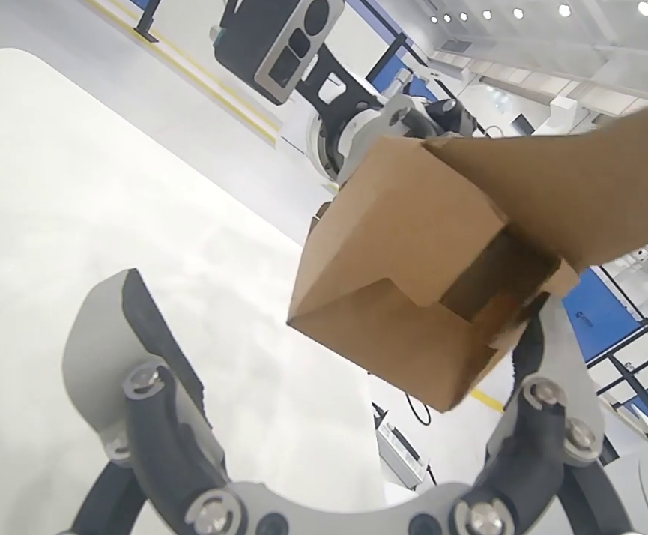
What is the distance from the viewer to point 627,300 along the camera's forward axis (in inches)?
148.52

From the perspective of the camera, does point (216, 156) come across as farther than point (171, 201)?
Yes

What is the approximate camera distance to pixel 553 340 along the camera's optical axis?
93 mm

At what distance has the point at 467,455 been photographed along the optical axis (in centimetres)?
162.3

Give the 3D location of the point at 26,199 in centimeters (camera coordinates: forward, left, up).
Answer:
(32.8, 26.4, 6.0)

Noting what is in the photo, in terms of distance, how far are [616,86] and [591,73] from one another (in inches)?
17.58

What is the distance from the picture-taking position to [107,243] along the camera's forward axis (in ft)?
1.174

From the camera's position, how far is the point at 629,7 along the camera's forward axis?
3781mm

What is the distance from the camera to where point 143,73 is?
223.2 cm

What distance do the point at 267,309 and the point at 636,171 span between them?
41.7cm

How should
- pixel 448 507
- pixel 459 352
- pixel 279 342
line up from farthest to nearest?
pixel 279 342
pixel 459 352
pixel 448 507

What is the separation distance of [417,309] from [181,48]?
3.189 m

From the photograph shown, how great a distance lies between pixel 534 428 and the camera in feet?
0.230

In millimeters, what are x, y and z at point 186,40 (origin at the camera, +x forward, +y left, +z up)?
(2639, 985, 1628)

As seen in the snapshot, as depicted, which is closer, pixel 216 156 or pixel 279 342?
pixel 279 342

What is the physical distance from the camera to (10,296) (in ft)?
0.867

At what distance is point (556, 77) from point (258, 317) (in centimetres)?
680.3

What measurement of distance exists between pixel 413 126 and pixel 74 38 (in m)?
2.514

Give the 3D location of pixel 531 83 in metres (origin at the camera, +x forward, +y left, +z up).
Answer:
(5.453, -3.313, 2.958)

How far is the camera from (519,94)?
5560 millimetres

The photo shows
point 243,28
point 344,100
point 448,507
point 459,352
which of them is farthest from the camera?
point 344,100

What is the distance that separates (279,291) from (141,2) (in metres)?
2.960

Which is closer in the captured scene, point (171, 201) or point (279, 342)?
point (279, 342)
